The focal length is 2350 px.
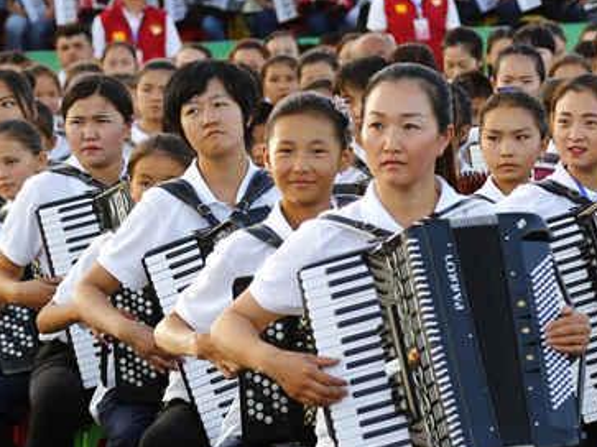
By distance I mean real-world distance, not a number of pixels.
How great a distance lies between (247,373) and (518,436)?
2.48 feet

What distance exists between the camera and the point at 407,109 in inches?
197

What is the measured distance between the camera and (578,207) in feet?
20.5

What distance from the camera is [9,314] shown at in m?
7.01

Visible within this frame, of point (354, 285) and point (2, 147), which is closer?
point (354, 285)

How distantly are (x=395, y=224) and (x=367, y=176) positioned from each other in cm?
271

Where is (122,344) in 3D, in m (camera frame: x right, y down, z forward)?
(-0.46, 0.31, 6.12)

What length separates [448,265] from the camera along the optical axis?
453 centimetres

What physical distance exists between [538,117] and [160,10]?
836 cm

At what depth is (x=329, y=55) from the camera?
10.8 m

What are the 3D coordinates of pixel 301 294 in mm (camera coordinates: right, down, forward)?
(7, 143, 4709)

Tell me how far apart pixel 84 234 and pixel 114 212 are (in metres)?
0.11

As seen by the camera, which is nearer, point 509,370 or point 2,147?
point 509,370

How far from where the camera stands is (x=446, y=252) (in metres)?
4.53

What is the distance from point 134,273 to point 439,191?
3.60 feet

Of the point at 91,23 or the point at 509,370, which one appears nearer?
the point at 509,370

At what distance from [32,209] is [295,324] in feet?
6.42

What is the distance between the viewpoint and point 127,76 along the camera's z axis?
10.5 m

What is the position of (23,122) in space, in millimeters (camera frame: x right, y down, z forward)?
(-894, -329, 7738)

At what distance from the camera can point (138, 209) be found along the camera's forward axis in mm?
5914

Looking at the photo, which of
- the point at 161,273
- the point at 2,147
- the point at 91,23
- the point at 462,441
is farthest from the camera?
the point at 91,23

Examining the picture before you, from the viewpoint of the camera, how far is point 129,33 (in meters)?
14.8

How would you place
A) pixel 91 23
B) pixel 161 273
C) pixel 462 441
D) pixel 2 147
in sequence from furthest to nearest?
pixel 91 23 → pixel 2 147 → pixel 161 273 → pixel 462 441
